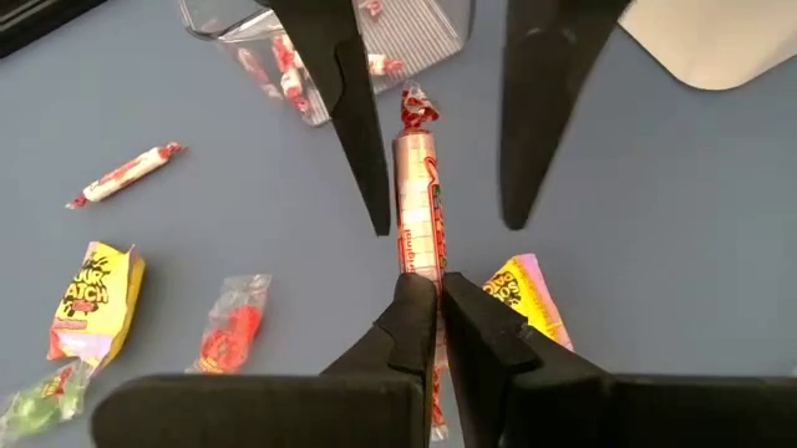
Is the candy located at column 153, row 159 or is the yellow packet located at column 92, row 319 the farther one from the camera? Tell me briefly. That's the candy.
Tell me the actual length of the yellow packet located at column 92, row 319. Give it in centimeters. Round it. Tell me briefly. About 7 cm.
